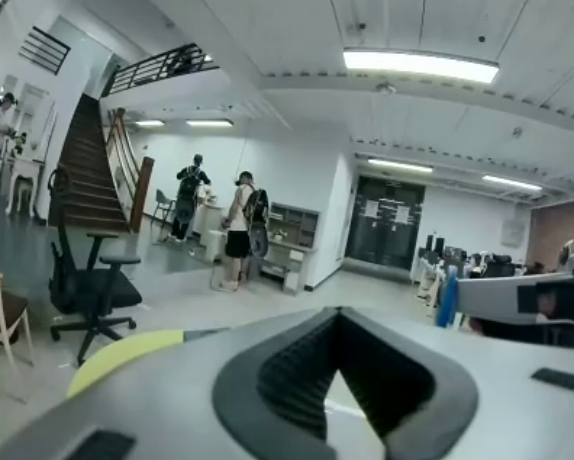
Q: Which is at less depth: point (493, 41) or point (208, 89)?
A) point (208, 89)
B) point (493, 41)
A: B
Q: Which is at less depth: point (286, 147) or point (174, 251)?
A) point (174, 251)
B) point (286, 147)
A: A
Q: Which is at less depth: point (354, 167) or point (319, 163)?
A) point (354, 167)
B) point (319, 163)
A: B
Q: Give me the range from the camera to point (337, 267).
A) 293 centimeters
B) 723 centimeters
C) 1135 centimeters
D) 460 centimeters
A: D
